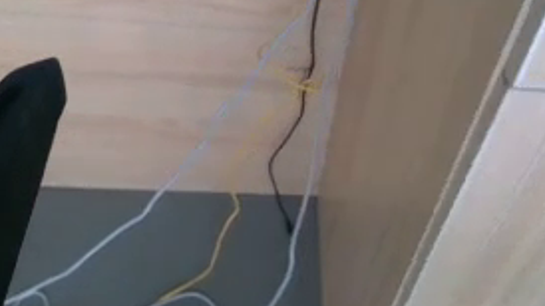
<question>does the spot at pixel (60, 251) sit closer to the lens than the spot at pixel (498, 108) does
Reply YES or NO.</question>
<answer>NO</answer>
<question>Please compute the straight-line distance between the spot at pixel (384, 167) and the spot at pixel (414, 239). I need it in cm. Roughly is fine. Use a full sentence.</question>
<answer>The straight-line distance between the spot at pixel (384, 167) and the spot at pixel (414, 239) is 13 centimeters.</answer>
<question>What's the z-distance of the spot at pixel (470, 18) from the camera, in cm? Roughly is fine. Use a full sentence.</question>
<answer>Seen from the camera, the spot at pixel (470, 18) lies at a depth of 44 centimeters.</answer>
